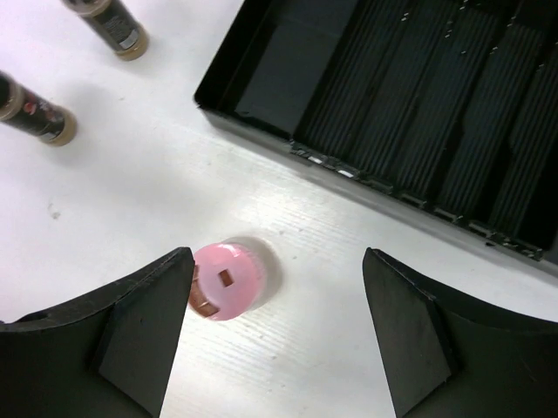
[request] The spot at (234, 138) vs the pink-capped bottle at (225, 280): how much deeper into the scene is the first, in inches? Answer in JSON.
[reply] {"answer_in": 4.8}
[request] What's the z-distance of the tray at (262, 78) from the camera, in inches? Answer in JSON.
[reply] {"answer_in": 12.8}
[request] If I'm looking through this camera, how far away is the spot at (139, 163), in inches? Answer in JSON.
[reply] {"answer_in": 13.0}
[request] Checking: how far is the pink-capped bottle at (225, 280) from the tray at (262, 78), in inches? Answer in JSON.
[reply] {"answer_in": 8.1}
